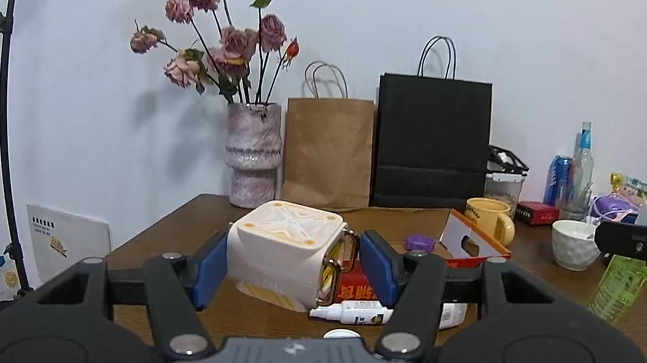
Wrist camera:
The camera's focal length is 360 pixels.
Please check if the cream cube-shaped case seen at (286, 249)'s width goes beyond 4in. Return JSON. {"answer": false}
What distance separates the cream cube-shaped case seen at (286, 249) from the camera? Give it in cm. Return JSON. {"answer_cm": 13.0}
